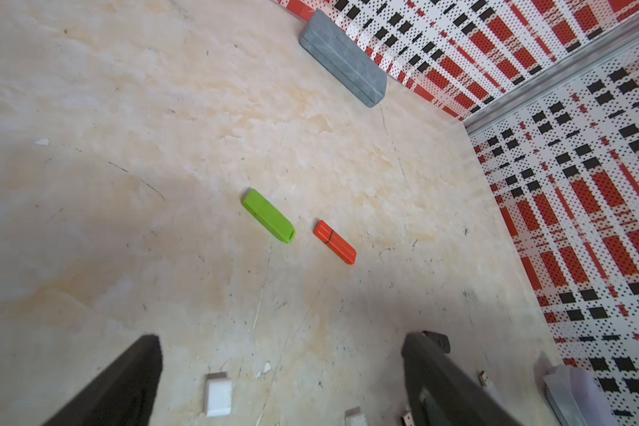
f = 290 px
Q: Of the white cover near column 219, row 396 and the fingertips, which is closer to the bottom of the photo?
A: the white cover near column 219, row 396
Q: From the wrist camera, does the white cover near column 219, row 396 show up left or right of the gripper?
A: left
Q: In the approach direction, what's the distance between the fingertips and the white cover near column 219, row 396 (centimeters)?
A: 4.9 cm
